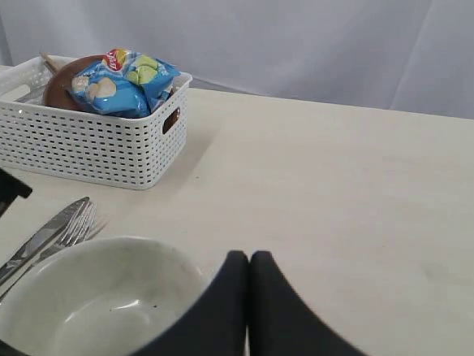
- On which side, left or right, of the fingers is the steel knife at (x=36, y=239)?
- left
- In this picture, how far from the camera is the steel knife at (x=36, y=239)?
- 15.1 inches
